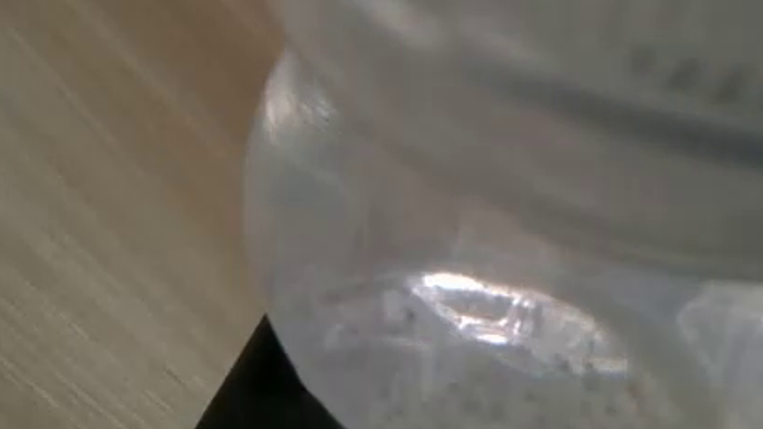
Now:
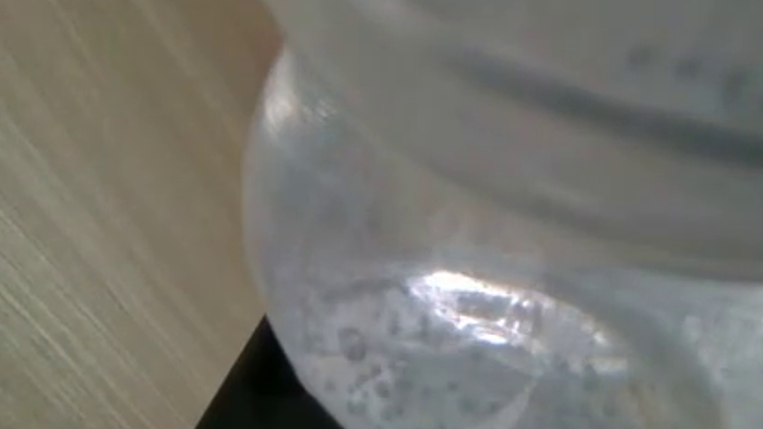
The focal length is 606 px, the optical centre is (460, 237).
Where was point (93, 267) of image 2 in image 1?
[155, 354]
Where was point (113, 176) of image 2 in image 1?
[163, 266]
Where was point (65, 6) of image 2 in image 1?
[100, 118]
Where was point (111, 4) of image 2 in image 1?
[141, 107]
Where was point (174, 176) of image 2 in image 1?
[219, 255]
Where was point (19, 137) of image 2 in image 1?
[74, 247]
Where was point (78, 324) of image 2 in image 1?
[149, 410]
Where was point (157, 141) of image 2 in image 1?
[200, 225]
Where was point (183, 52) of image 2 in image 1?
[213, 136]
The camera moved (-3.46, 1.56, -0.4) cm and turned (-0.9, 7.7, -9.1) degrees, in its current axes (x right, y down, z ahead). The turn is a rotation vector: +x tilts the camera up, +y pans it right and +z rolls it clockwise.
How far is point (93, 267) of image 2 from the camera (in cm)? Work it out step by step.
Match in image 1: (155, 354)
Lens distortion: small
Without the rotation = (155, 354) rotated by (0.9, -7.7, 9.1) degrees = (30, 293)
Shift in x = 30 - 93 = -63 px
Pixels from centre = 30 - 460 = -430 px
Depth = (focal length · move right - pixels from centre · move ahead) / shift = (606 · (-3.46) - (-430) · (-0.4)) / (-63) = (-2096.76 - 172) / (-63) = -2268.76 / (-63) = 36.0 cm
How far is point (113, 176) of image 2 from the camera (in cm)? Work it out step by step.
Match in image 1: (163, 266)
Lens distortion: small
Without the rotation = (163, 266) rotated by (0.9, -7.7, 9.1) degrees = (54, 200)
Shift in x = 54 - 113 = -59 px
Pixels from centre = 54 - 460 = -406 px
Depth = (focal length · move right - pixels from centre · move ahead) / shift = (606 · (-3.46) - (-406) · (-0.4)) / (-59) = (-2096.76 - 162.4) / (-59) = -2259.16 / (-59) = 38.3 cm
